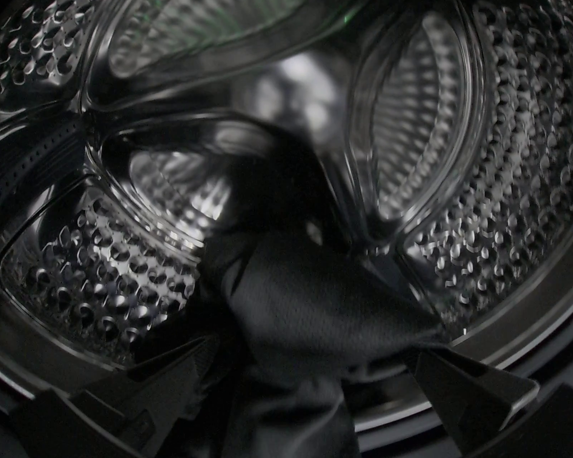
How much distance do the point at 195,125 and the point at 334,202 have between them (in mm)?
167

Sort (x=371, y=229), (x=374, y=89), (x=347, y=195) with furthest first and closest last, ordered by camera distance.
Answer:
1. (x=371, y=229)
2. (x=347, y=195)
3. (x=374, y=89)

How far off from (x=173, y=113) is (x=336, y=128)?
160 mm

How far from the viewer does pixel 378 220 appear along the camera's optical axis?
0.828 ft

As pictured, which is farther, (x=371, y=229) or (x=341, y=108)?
(x=371, y=229)

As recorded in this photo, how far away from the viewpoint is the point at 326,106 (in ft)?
0.489

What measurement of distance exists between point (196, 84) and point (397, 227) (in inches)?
12.40

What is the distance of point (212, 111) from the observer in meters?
0.152

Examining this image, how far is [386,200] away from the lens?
237 mm

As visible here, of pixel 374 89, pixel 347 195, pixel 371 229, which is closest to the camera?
pixel 374 89

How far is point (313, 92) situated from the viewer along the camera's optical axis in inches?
5.58

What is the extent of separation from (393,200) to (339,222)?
0.092 meters

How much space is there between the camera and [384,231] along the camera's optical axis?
26.4 cm

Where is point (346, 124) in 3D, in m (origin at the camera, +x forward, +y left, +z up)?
(0.159, -0.056, 0.101)

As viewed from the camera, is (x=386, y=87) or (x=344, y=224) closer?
(x=386, y=87)

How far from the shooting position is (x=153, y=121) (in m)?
0.158

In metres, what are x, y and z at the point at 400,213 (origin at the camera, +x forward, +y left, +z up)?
(0.253, -0.173, 0.026)

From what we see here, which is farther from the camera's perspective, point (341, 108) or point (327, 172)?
point (327, 172)

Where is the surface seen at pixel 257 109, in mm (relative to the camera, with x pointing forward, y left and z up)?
(150, 27, 106)

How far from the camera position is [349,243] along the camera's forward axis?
261mm

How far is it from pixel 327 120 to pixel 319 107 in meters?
0.015

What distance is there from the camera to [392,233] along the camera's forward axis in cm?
26.8

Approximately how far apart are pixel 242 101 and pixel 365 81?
111 mm
